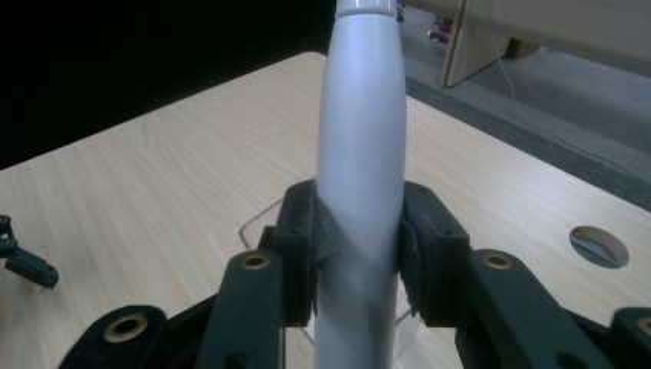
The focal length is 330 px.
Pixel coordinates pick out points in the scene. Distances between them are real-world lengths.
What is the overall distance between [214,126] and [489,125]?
138.3cm

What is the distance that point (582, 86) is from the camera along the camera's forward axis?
1.71 metres

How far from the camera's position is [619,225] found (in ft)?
1.12

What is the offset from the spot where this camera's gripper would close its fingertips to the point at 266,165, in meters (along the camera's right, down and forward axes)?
(-0.083, -0.031, 0.311)

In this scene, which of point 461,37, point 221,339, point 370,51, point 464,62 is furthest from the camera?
point 464,62

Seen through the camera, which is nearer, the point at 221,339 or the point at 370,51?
the point at 221,339

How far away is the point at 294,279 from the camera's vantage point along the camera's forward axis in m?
0.07

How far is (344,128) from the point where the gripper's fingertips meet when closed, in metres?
0.03

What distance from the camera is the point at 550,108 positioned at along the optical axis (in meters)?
1.58

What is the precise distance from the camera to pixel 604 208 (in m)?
0.36

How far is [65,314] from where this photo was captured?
29.4 cm

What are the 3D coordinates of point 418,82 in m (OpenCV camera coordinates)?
(0.505, -0.550, 1.799)

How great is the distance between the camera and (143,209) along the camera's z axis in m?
0.38

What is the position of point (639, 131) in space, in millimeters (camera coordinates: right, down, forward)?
(1371, -230, 1446)

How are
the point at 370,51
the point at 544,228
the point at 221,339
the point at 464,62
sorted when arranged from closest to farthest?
the point at 221,339, the point at 370,51, the point at 544,228, the point at 464,62

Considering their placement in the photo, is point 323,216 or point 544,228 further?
point 544,228

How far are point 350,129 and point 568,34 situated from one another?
5.270ft

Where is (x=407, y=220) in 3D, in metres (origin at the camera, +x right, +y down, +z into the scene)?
(0.022, 0.010, 0.090)

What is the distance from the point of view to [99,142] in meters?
0.47

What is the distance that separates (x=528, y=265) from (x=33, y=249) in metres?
0.50

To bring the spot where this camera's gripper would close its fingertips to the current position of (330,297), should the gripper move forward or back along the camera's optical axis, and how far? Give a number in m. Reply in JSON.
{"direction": "back", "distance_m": 0.021}

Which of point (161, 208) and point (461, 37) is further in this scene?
point (461, 37)

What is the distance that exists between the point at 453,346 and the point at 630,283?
179 millimetres

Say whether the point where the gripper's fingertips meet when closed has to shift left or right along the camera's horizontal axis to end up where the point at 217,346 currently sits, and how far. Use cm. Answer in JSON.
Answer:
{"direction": "left", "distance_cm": 2.5}

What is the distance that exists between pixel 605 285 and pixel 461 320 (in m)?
0.32

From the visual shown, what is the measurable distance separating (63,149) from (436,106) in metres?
1.52

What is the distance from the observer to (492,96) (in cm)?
167.1
